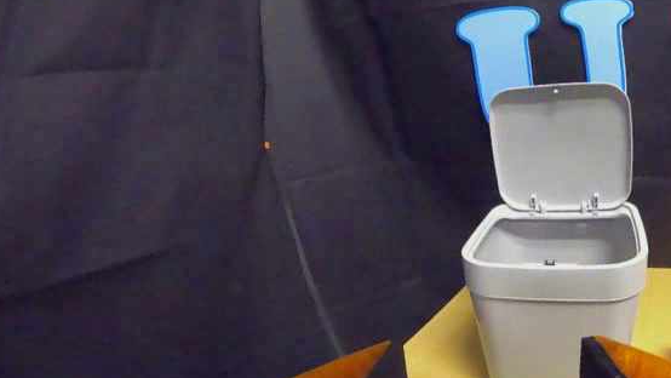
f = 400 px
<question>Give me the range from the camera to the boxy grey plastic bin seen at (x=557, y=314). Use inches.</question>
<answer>14.8 in</answer>
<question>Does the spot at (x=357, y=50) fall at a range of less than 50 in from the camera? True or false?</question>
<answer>True</answer>
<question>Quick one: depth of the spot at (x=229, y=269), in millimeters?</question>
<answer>863 mm</answer>
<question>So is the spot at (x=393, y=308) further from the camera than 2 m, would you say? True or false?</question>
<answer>False</answer>
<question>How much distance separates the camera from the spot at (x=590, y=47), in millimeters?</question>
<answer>539 mm</answer>
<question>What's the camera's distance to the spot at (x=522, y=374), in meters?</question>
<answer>0.444 m</answer>
